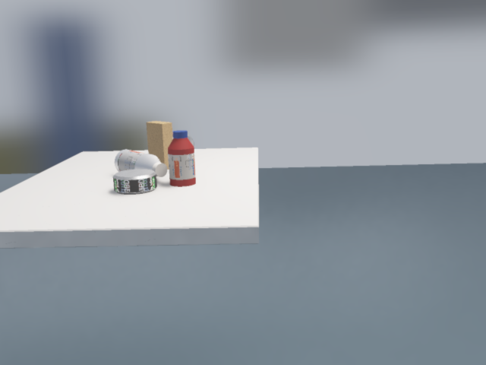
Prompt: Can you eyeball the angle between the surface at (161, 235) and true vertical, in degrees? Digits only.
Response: 0

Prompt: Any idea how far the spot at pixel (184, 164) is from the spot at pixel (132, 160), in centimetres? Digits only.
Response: 14

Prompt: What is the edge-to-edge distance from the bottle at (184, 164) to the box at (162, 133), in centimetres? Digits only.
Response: 13

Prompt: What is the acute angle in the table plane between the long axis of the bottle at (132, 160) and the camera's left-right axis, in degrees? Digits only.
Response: 48

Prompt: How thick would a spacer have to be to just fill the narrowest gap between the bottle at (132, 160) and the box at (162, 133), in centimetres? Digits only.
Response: 5

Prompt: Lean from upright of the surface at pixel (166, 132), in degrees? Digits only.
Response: 0

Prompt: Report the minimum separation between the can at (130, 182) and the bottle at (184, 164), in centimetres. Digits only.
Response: 3

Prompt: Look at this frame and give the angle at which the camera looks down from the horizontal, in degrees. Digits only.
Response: 13

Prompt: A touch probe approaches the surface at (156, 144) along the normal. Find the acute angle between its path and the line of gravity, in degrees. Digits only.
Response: 90

